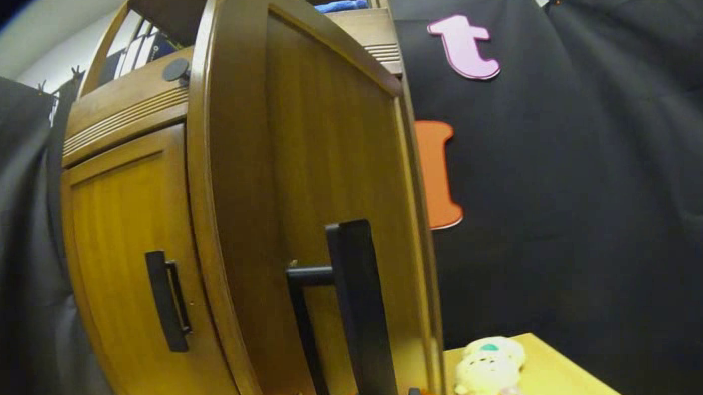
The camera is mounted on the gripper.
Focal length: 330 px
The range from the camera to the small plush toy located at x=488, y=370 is nineteen inches.
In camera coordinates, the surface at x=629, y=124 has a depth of twenty-seven inches.
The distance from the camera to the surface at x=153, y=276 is twelve inches.
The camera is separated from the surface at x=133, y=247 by fourteen inches.
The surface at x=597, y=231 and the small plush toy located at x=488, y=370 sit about twenty-three inches from each other.
